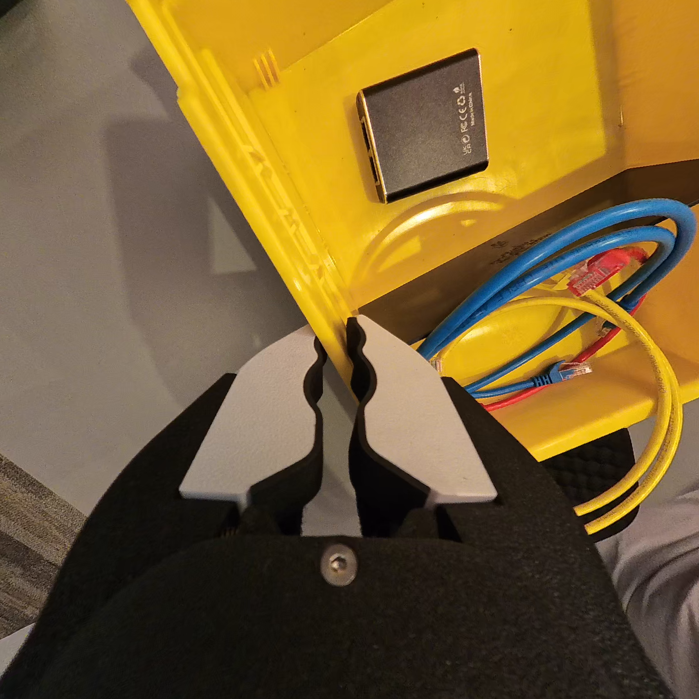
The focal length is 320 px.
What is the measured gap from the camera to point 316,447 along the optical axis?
0.07 meters

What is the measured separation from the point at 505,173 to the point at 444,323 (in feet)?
0.39

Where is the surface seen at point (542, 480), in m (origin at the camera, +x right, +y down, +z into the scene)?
(0.041, 0.028, 0.068)

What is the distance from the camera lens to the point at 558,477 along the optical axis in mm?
284

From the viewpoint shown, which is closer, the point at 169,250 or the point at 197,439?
the point at 197,439

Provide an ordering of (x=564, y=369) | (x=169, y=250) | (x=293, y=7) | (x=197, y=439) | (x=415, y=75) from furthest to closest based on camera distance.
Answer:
(x=564, y=369)
(x=169, y=250)
(x=415, y=75)
(x=293, y=7)
(x=197, y=439)

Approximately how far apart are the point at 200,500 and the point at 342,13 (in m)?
0.20

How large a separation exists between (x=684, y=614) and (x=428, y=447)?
534 millimetres

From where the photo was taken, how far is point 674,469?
0.32m

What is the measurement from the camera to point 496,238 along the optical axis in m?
0.20

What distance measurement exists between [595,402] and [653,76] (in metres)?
0.19

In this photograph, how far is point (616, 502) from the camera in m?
0.30

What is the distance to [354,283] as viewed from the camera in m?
0.20

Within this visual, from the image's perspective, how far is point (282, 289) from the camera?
206mm

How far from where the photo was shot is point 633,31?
15.6cm

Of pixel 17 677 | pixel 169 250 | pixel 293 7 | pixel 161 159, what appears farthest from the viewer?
pixel 169 250

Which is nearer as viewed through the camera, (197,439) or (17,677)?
(17,677)

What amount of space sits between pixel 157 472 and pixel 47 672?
3.0cm

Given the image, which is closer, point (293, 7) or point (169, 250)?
point (293, 7)

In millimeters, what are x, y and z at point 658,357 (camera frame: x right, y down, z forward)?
(188, 5, 198)

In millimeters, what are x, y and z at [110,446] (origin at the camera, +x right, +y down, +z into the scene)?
(-190, 77, 246)

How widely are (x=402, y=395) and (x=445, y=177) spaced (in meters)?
0.13

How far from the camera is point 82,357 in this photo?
0.21 meters
